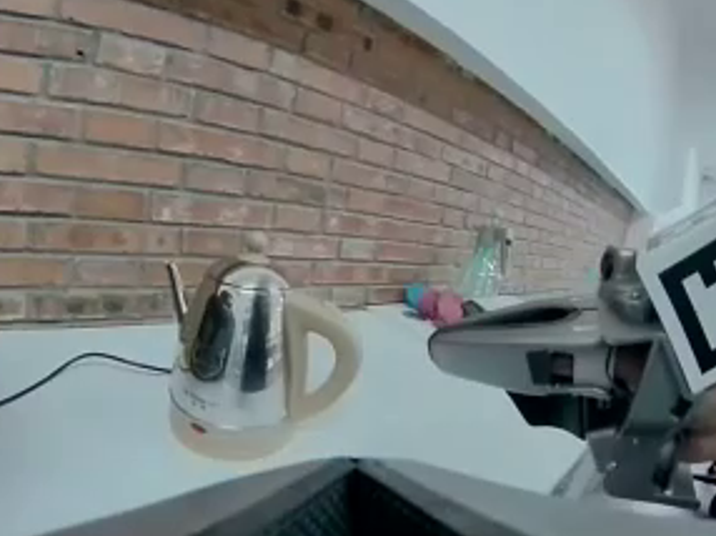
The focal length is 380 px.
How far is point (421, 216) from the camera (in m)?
1.049
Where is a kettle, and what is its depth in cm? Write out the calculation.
Pixel: (239, 376)
Edges: (182, 346), (357, 343)
Size in pixels = sqrt((357 - 182)^2 + (346 - 343)^2) = 175 px
Real size ≈ 18.5 cm
Distance from the camera = focal length * real size / size in pixels = 380 * 18.5 / 175 = 40.2 cm
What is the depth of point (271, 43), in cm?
64.4
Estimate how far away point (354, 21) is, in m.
0.732
